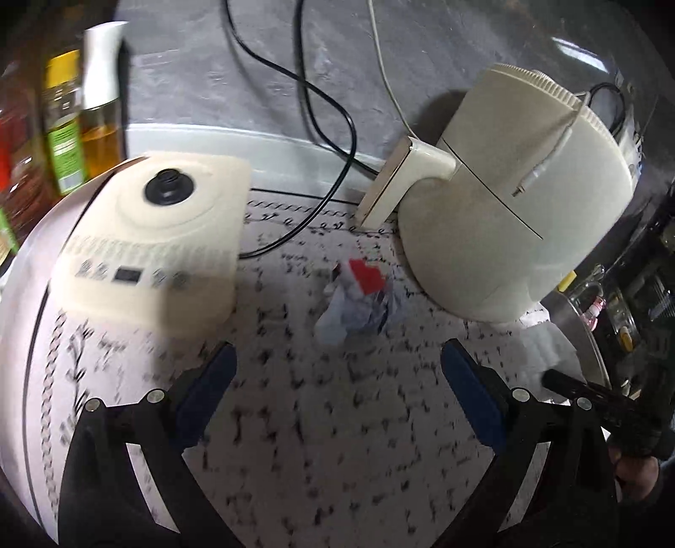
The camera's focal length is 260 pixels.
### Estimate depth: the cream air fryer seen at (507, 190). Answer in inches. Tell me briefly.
About 6.6 inches.

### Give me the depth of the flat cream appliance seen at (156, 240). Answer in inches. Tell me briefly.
Close to 6.7 inches.

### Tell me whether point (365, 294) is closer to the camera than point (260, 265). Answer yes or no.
yes

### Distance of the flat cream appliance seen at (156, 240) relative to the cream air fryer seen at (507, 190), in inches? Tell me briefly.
Somewhere around 11.2 inches.

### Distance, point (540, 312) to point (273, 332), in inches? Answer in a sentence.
They're about 15.5 inches apart.

